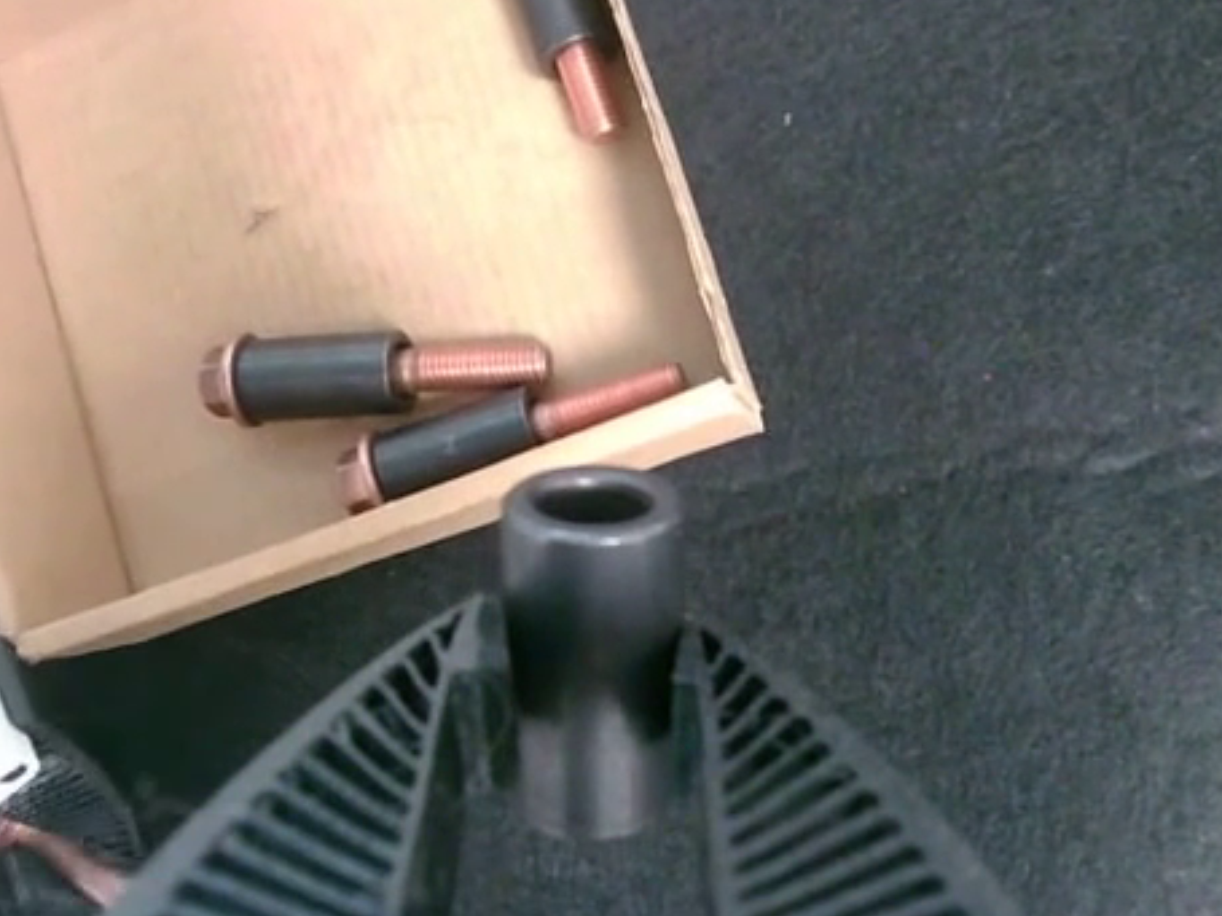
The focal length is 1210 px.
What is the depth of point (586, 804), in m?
0.130
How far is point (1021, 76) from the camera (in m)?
0.248
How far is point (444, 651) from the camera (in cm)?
12.4
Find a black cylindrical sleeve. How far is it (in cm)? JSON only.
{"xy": [589, 565], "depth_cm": 11.9}
